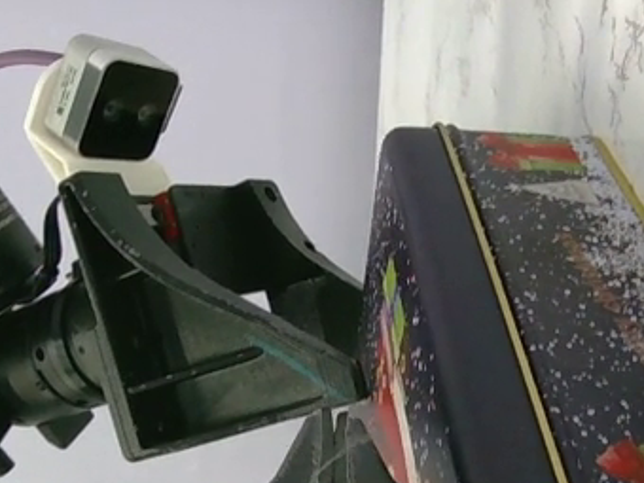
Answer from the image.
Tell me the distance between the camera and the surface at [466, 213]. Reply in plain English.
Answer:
Somewhere near 18.0 centimetres.
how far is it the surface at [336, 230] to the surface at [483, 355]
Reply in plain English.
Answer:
It comes to 61.8 centimetres.
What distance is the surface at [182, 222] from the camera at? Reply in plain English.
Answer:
That's 30.8 centimetres.
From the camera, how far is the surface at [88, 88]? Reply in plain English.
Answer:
Estimated at 28.8 centimetres.
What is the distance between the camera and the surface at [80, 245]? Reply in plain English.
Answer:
It's 25.6 centimetres away.
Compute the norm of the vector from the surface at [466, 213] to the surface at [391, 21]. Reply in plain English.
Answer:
48.1 centimetres or so.
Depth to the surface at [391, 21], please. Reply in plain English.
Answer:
About 62.8 centimetres.
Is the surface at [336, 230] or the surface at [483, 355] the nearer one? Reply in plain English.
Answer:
The surface at [483, 355] is closest.
